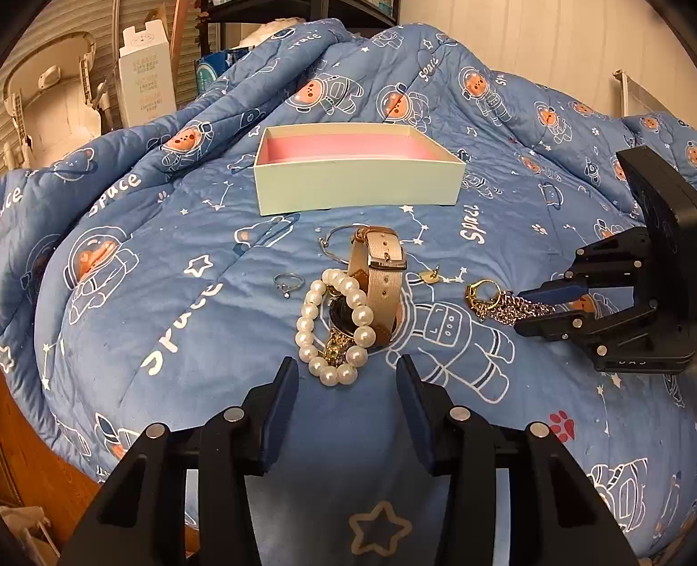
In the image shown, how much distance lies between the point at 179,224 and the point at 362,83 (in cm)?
33.9

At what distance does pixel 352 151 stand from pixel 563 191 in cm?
33.9

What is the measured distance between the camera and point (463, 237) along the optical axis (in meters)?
0.226

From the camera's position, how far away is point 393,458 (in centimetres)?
9.9

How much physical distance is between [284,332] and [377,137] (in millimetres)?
307

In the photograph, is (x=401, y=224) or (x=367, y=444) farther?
(x=401, y=224)

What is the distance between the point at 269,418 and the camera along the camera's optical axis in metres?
0.077

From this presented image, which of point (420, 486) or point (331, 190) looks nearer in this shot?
point (420, 486)

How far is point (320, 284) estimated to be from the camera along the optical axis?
0.161 meters

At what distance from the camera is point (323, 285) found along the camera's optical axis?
6.31 inches

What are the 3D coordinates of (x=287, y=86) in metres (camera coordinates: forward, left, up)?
(0.361, 0.100, 0.323)

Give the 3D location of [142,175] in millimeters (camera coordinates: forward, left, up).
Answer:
(231, 233, 124)

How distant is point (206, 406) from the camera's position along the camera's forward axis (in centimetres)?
10.7

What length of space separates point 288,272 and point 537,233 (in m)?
0.266

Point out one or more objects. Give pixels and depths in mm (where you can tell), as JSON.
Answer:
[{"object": "quilt", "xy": [168, 303], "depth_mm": 148}, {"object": "wooden floor", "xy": [16, 459]}, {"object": "white carton", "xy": [144, 86]}, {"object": "pearl bracelet", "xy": [333, 325]}, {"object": "beige-strap watch", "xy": [379, 274], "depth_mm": 124}, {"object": "small ring", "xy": [287, 283]}]

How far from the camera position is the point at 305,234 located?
214 millimetres

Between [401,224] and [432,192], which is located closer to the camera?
[401,224]

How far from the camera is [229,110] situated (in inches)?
11.79
